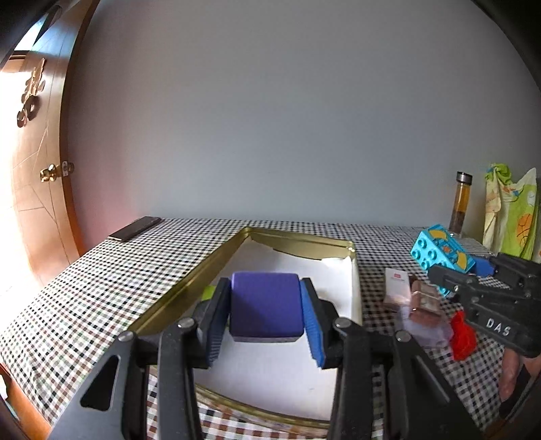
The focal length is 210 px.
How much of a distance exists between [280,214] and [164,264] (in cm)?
33.4

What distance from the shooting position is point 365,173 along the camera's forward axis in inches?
19.70

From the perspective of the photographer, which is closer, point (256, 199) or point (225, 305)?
point (225, 305)

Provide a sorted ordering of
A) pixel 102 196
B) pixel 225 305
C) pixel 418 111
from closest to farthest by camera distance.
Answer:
1. pixel 225 305
2. pixel 418 111
3. pixel 102 196

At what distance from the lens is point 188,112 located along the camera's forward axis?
0.48 meters

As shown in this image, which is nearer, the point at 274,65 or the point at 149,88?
the point at 274,65

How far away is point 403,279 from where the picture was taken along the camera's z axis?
0.830 ft

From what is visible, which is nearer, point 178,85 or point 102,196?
point 178,85

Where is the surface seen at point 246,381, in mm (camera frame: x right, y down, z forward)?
(-16, 133, 148)

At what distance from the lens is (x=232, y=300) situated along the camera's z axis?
10.2 cm

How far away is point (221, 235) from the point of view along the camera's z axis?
45.5cm

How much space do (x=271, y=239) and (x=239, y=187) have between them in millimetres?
237

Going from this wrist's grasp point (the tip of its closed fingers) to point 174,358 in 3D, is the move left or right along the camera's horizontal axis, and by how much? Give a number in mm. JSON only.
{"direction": "left", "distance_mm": 29}

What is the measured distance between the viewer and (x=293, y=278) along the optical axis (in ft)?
0.36

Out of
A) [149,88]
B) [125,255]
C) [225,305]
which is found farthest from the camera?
[149,88]

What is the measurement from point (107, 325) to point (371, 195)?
25.26 inches

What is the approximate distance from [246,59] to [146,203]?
0.52 metres

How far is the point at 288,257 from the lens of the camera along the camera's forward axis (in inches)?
13.99

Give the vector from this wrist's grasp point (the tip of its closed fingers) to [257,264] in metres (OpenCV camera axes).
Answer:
(-0.011, 0.018, 0.196)

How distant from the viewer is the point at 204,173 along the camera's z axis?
0.54 meters

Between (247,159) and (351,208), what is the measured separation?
1.031 feet

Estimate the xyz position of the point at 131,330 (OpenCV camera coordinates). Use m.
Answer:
(-0.119, 0.088, 0.142)

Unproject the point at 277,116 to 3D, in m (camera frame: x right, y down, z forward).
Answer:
(0.034, -0.291, 0.468)

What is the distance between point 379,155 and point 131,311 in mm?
639

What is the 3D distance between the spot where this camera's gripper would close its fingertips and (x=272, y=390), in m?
0.10

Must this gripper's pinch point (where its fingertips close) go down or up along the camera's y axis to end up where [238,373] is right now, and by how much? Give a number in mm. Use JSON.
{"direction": "down", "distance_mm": 94}

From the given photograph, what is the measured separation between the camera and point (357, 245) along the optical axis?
1.384ft
